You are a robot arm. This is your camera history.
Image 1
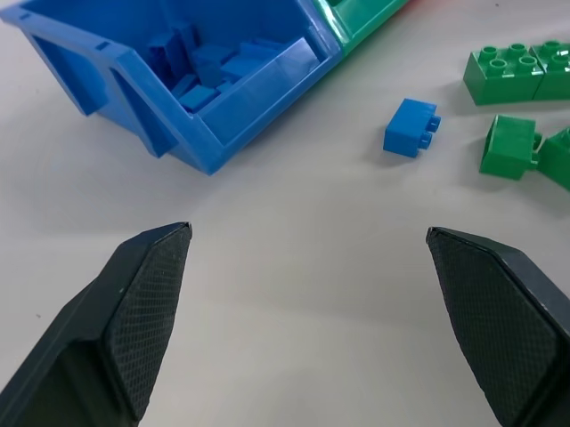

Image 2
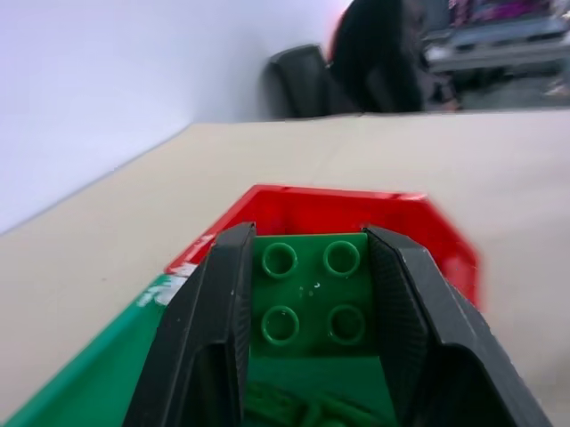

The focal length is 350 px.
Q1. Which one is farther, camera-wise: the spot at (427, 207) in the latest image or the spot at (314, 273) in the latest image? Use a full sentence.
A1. Comparing the spot at (314, 273) in the latest image and the spot at (427, 207) in the latest image, the more distant object is the spot at (427, 207) in the latest image.

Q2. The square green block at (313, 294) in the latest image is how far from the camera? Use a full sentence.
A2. The depth of the square green block at (313, 294) in the latest image is 3.4 inches.

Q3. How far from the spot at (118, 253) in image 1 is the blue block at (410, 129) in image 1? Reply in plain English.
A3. Straight-line distance, the blue block at (410, 129) in image 1 to the spot at (118, 253) in image 1: 6.6 inches.

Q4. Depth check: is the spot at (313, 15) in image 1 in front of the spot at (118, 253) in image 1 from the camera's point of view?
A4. no

